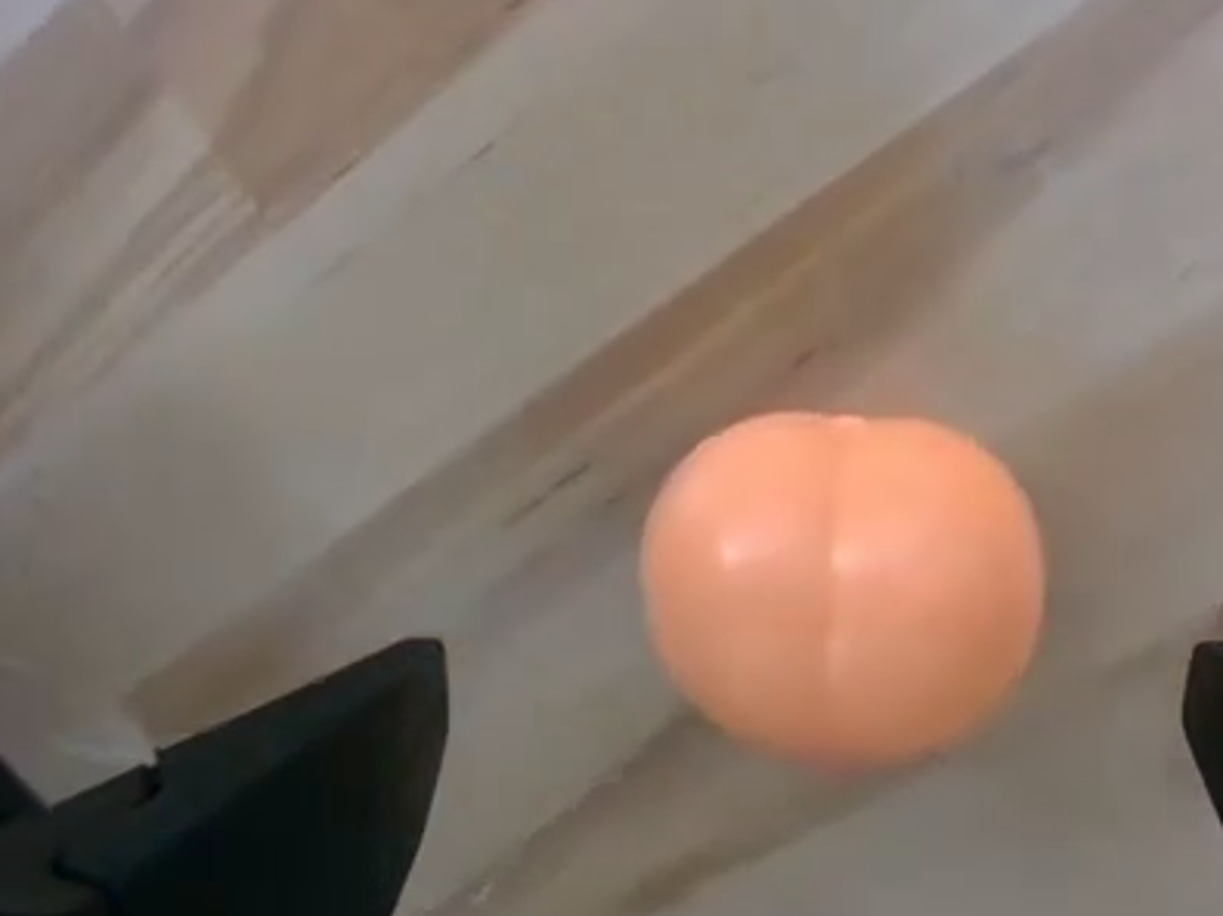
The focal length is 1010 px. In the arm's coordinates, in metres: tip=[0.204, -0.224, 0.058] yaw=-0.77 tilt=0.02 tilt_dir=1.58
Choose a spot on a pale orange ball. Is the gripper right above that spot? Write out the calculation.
Pale orange ball: at (840, 558)
Where the gripper would land: (816, 636)
Offset right in the picture ≈ 0.003 m
Offset up in the picture ≈ 0.008 m
Picture right, in the arm's axes = (cos(yaw), sin(yaw)) = (cos(-0.77), sin(-0.77)) = (0.718, -0.696)
Picture up, in the arm's axes = (-sin(yaw), cos(yaw)) = (0.696, 0.718)
Move = offset right · picture right + offset up · picture up = 0.003 · (0.718, -0.696) + 0.008 · (0.696, 0.718) = (0.008, 0.004) m
Target = tip + move = (0.204, -0.224) + (0.008, 0.004) = (0.212, -0.220) m
Distance to move = √(0.008² + 0.004²) = 0.009 m
Lined up (within 0.02 m)? 0.009 < 0.02, so yes
